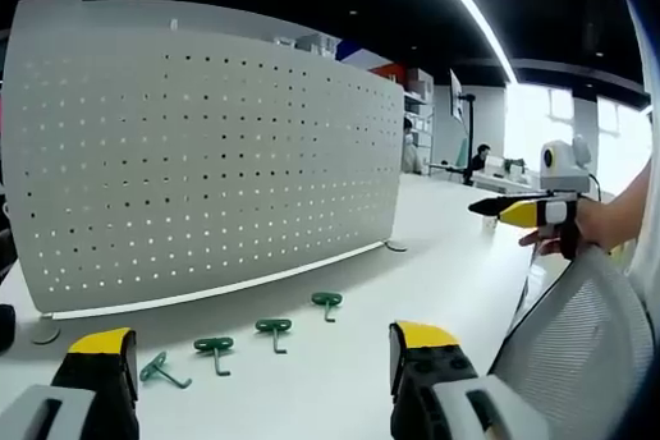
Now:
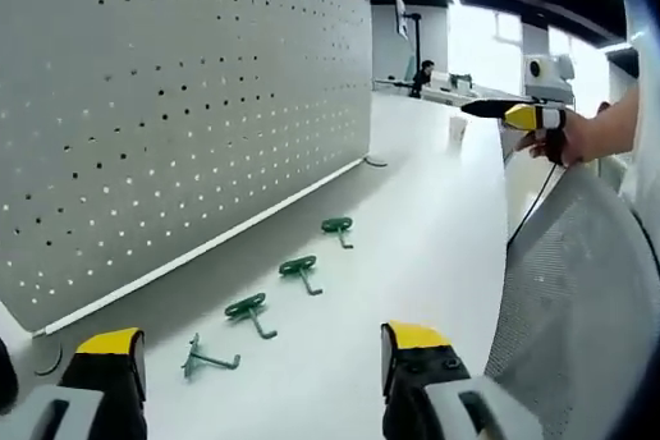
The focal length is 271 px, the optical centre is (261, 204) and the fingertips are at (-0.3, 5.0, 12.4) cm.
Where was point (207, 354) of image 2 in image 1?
[168, 371]
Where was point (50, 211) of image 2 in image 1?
[83, 227]
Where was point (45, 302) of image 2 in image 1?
[60, 293]
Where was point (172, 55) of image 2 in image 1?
[218, 126]
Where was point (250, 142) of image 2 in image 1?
[275, 210]
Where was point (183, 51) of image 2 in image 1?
[228, 124]
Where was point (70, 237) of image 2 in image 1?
[94, 252]
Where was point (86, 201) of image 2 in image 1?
[114, 227]
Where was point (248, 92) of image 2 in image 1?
[280, 167]
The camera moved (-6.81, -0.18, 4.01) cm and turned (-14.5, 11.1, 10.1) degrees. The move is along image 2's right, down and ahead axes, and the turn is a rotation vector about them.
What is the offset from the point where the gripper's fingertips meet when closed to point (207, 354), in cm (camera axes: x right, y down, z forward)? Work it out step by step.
Same point in image 1: (168, 371)
Lens distortion: too large to triangulate
Depth ≈ 21.6 cm
Right of the camera ≈ -4.8 cm
Down from the camera ≈ 13.6 cm
From the fingertips = (right, down, depth) − fingertips = (-4.8, 13.6, 21.6) − (-0.3, 5.0, 12.4) = (-4.5, 8.6, 9.2) cm
Would the fingertips close on that exact spot? no
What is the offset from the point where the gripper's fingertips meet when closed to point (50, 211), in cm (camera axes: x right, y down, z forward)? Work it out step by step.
Same point in image 1: (83, 227)
Lens distortion: too large to triangulate
Depth ≈ 19.6 cm
Right of the camera ≈ -19.6 cm
Down from the camera ≈ 0.6 cm
From the fingertips = (right, down, depth) − fingertips = (-19.6, 0.6, 19.6) − (-0.3, 5.0, 12.4) = (-19.3, -4.4, 7.2) cm
Would the fingertips close on that exact spot? no
